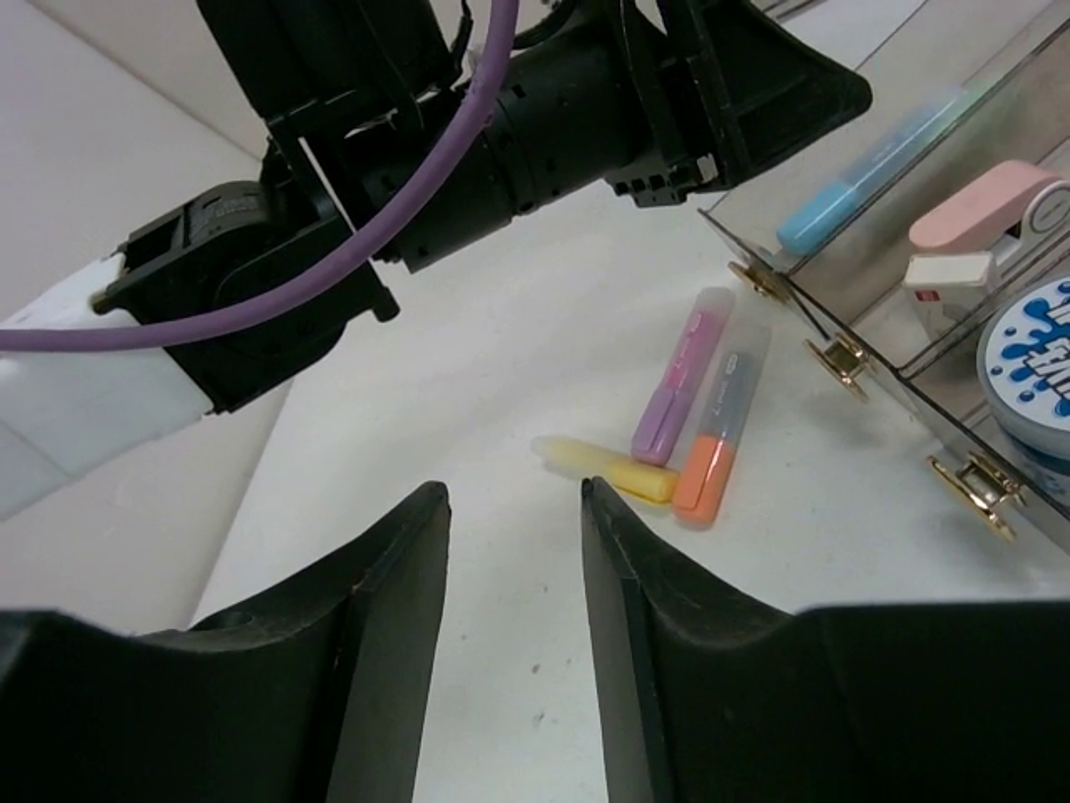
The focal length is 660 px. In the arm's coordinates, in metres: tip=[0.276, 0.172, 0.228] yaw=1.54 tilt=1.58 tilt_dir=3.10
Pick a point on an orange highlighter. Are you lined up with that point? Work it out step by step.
Orange highlighter: pixel (719, 435)
Going straight down, the gripper lands at: (860, 695)
Error right in the image ≈ -0.024 m
Error up in the image ≈ 0.132 m
Image right, in the arm's axes = (cos(yaw), sin(yaw)) = (cos(1.54), sin(1.54)) = (0.031, 1.000)
Image up, in the arm's axes = (-sin(yaw), cos(yaw)) = (-1.000, 0.031)
Move = error right × image right + error up × image up = -0.024 × (0.031, 1.000) + 0.132 × (-1.000, 0.031) = (-0.133, -0.020) m
Target = tip + move = (0.276, 0.172) + (-0.133, -0.020) = (0.143, 0.152) m
Length of the move = √((-0.133)² + (-0.020)²) = 0.134 m
Lined up (within 0.02 m)? 0.134 ≥ 0.02, so no
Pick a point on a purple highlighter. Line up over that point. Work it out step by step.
Purple highlighter: pixel (676, 393)
Going straight down, the gripper lands at: (860, 695)
Error right in the image ≈ -0.042 m
Error up in the image ≈ 0.172 m
Image right, in the arm's axes = (cos(yaw), sin(yaw)) = (cos(1.54), sin(1.54)) = (0.031, 1.000)
Image up, in the arm's axes = (-sin(yaw), cos(yaw)) = (-1.000, 0.031)
Move = error right × image right + error up × image up = -0.042 × (0.031, 1.000) + 0.172 × (-1.000, 0.031) = (-0.173, -0.037) m
Target = tip + move = (0.276, 0.172) + (-0.173, -0.037) = (0.103, 0.135) m
Length of the move = √((-0.173)² + (-0.037)²) = 0.177 m
Lined up to begin with (within 0.02 m)? 0.177 ≥ 0.02, so no
